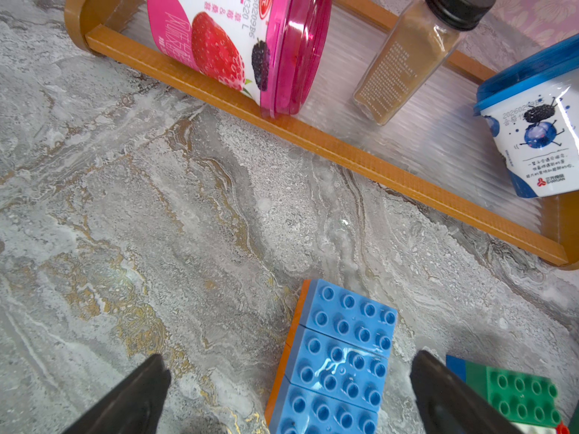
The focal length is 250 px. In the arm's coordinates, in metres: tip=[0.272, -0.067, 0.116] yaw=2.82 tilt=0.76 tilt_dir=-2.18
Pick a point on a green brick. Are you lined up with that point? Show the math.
Green brick: at (522, 394)
Spot straight below the gripper: (255, 327)
Gap right in the picture ≈ 0.198 m
Gap up in the picture ≈ -0.047 m
Picture right, in the arm's axes = (cos(yaw), sin(yaw)) = (cos(2.82), sin(2.82)) = (-0.949, 0.316)
Picture up, in the arm's axes = (-sin(yaw), cos(yaw)) = (-0.316, -0.949)
Move = gap right × picture right + gap up × picture up = 0.198 × (-0.949, 0.316) + (-0.047) × (-0.316, -0.949) = (-0.173, 0.107) m
New position = tip + move = (0.272, -0.067) + (-0.173, 0.107) = (0.099, 0.040) m
Length of the move = √((-0.173)² + 0.107²) = 0.203 m
Lined up (within 0.02 m)? 0.203 ≥ 0.02, so no
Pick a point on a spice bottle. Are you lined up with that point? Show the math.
Spice bottle: at (426, 33)
Spot straight below the gripper: (255, 327)
Gap right in the picture ≈ 0.094 m
Gap up in the picture ≈ 0.178 m
Picture right, in the arm's axes = (cos(yaw), sin(yaw)) = (cos(2.82), sin(2.82)) = (-0.949, 0.316)
Picture up, in the arm's axes = (-sin(yaw), cos(yaw)) = (-0.316, -0.949)
Move = gap right × picture right + gap up × picture up = 0.094 × (-0.949, 0.316) + 0.178 × (-0.316, -0.949) = (-0.145, -0.139) m
New position = tip + move = (0.272, -0.067) + (-0.145, -0.139) = (0.127, -0.206) m
Length of the move = √((-0.145)² + (-0.139)²) = 0.201 m
Lined up (within 0.02 m)? 0.201 ≥ 0.02, so no
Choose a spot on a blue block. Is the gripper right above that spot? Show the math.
Blue block: at (342, 314)
Spot straight below the gripper: (255, 327)
Gap right in the picture ≈ 0.053 m
Gap up in the picture ≈ 0.010 m
Picture right, in the arm's axes = (cos(yaw), sin(yaw)) = (cos(2.82), sin(2.82)) = (-0.949, 0.316)
Picture up, in the arm's axes = (-sin(yaw), cos(yaw)) = (-0.316, -0.949)
Move = gap right × picture right + gap up × picture up = 0.053 × (-0.949, 0.316) + 0.010 × (-0.316, -0.949) = (-0.053, 0.007) m
New position = tip + move = (0.272, -0.067) + (-0.053, 0.007) = (0.219, -0.060) m
Length of the move = √((-0.053)² + 0.007²) = 0.053 m
Lined up (within 0.02 m)? 0.053 ≥ 0.02, so no
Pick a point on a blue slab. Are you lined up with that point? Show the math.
Blue slab: at (332, 367)
Spot straight below the gripper: (255, 327)
Gap right in the picture ≈ 0.045 m
Gap up in the picture ≈ -0.021 m
Picture right, in the arm's axes = (cos(yaw), sin(yaw)) = (cos(2.82), sin(2.82)) = (-0.949, 0.316)
Picture up, in the arm's axes = (-sin(yaw), cos(yaw)) = (-0.316, -0.949)
Move = gap right × picture right + gap up × picture up = 0.045 × (-0.949, 0.316) + (-0.021) × (-0.316, -0.949) = (-0.036, 0.034) m
New position = tip + move = (0.272, -0.067) + (-0.036, 0.034) = (0.236, -0.033) m
Length of the move = √((-0.036)² + 0.034²) = 0.050 m
Lined up (within 0.02 m)? 0.050 ≥ 0.02, so no
